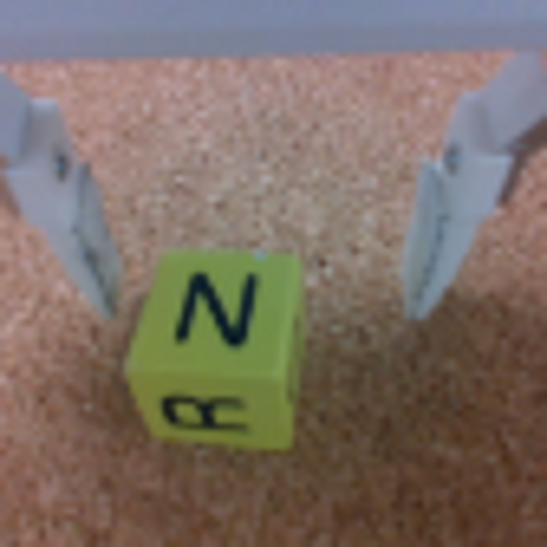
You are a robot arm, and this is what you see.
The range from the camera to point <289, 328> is 146 mm.
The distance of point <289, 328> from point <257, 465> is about 37 mm.
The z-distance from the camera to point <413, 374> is 173 mm.
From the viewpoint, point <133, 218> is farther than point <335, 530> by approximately 64 mm.
